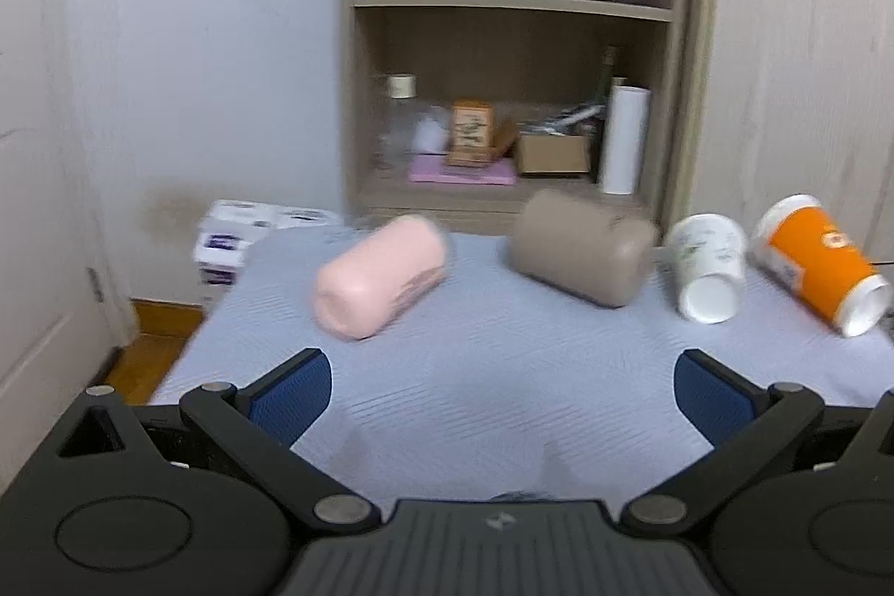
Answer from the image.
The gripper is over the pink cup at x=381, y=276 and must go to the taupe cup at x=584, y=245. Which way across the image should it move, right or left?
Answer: right
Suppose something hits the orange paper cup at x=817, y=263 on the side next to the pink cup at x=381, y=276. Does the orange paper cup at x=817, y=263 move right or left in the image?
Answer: right
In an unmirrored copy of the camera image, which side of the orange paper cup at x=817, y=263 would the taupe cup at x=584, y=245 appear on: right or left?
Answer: left
